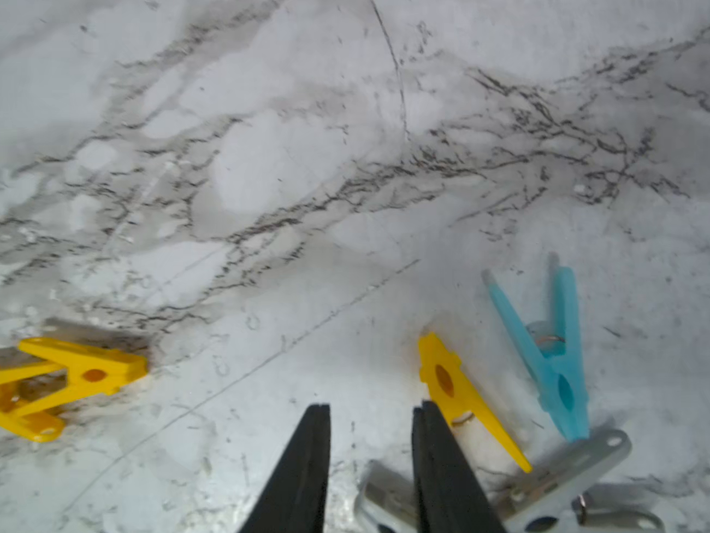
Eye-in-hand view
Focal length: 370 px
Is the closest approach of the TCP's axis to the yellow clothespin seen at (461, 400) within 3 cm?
no
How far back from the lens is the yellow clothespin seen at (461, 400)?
13 cm
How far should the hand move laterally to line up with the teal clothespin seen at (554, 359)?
7 cm to the right
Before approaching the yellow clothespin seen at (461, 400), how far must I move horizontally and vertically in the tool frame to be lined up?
3 cm to the right and 3 cm down
